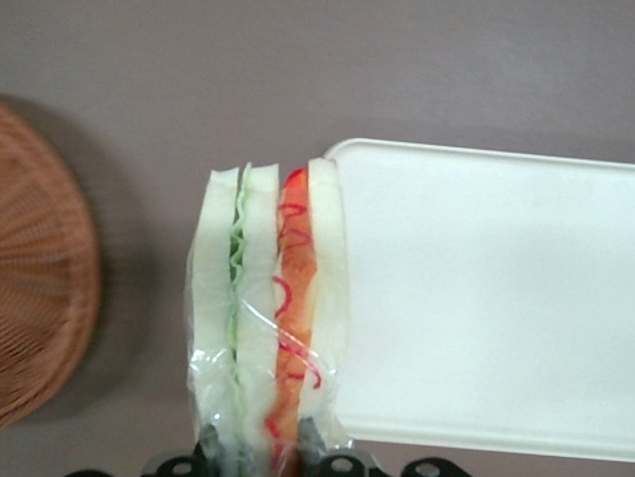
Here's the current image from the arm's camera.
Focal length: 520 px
### Where in the image do you see a sandwich, and how far from the camera (in cm)? (Use "absent" if it's out of view.)
(x=271, y=307), 12.7 centimetres

### What is the depth value of the cream tray located at (x=536, y=296)? (Use "absent" if it's out of view.)
44.7 centimetres

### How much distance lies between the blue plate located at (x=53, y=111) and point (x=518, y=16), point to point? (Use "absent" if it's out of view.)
absent

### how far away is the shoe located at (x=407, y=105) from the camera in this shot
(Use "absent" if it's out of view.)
absent

